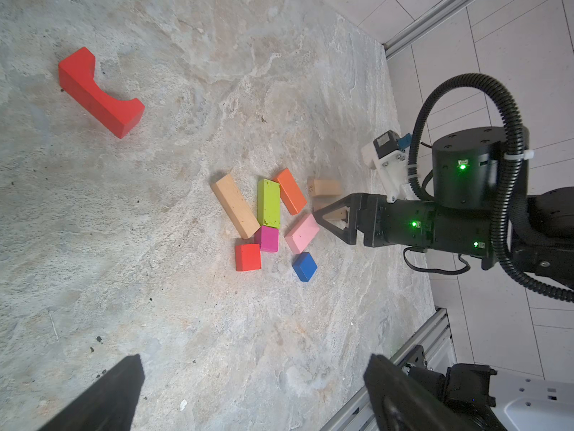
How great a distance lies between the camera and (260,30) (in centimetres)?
39.8

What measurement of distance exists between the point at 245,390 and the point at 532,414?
1.324 feet

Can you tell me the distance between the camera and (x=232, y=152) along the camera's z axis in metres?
0.317

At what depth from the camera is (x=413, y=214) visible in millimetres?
320

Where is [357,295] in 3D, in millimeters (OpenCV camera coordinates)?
(128, 142, 463)

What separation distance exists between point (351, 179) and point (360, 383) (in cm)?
35.0

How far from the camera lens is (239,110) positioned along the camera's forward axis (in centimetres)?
33.7

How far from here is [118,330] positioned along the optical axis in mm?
193

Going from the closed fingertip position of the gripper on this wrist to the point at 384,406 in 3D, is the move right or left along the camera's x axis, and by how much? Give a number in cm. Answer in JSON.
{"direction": "right", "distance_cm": 4.6}

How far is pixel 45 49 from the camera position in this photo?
0.193 meters

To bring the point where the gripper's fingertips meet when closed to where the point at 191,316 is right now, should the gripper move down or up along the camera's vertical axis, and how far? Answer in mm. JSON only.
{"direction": "down", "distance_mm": 45}

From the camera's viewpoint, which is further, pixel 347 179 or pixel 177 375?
pixel 347 179

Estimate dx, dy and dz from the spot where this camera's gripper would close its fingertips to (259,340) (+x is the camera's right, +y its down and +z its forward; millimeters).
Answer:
(-23, 92, 206)

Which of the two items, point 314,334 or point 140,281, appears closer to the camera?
point 140,281

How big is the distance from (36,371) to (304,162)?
1.287 ft

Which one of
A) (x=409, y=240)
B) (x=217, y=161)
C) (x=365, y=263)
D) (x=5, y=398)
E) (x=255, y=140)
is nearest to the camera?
(x=5, y=398)

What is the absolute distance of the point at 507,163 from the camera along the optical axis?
0.235 m

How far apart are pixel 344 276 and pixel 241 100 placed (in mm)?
321

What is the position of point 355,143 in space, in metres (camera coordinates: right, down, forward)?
(0.142, -0.143, 0.552)

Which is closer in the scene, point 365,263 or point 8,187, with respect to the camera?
point 8,187

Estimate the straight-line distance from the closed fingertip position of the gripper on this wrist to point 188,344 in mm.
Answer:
184

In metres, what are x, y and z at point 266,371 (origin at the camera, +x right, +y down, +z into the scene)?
(-0.028, 0.185, 0.295)

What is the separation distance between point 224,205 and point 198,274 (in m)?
0.083

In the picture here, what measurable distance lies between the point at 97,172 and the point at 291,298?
27.6 cm

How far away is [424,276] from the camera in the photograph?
69.4 centimetres

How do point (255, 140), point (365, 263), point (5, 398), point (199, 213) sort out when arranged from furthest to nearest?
point (365, 263), point (255, 140), point (199, 213), point (5, 398)

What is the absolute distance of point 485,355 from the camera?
706mm
